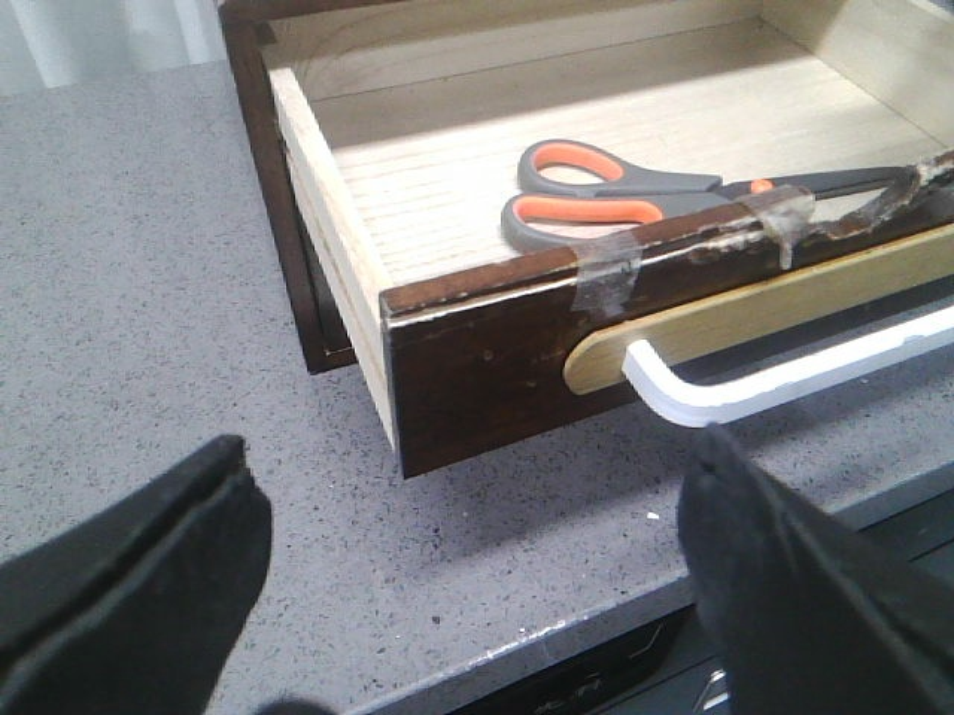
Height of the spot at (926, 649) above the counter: 0.244m
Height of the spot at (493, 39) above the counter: 0.142m
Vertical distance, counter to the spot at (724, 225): 0.180m
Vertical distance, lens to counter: 0.311m
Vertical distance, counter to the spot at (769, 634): 0.225m
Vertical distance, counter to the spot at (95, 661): 0.241m
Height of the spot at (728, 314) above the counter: 0.149m
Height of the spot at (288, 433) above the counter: 0.000m
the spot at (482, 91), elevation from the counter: 0.124m
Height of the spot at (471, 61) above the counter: 0.133m
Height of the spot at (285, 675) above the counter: 0.000m
